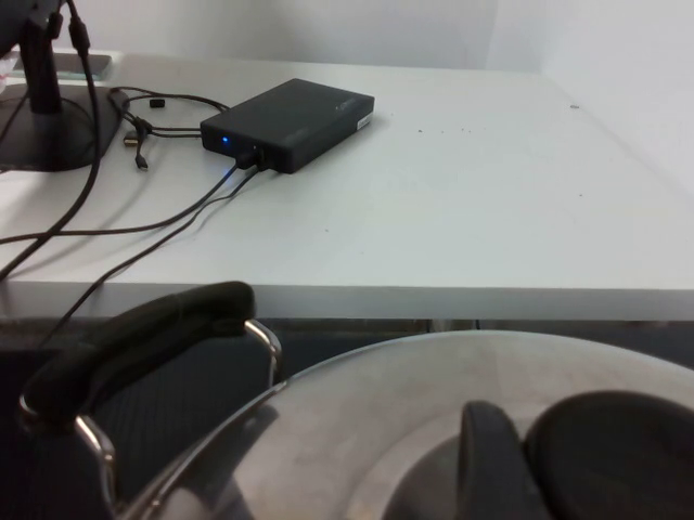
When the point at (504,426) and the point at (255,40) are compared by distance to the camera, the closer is the point at (504,426).
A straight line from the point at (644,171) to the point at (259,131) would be 16 in long.
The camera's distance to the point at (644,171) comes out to 27 in.
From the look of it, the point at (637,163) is 28 in from the camera.
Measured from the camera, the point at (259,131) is 25 in away.
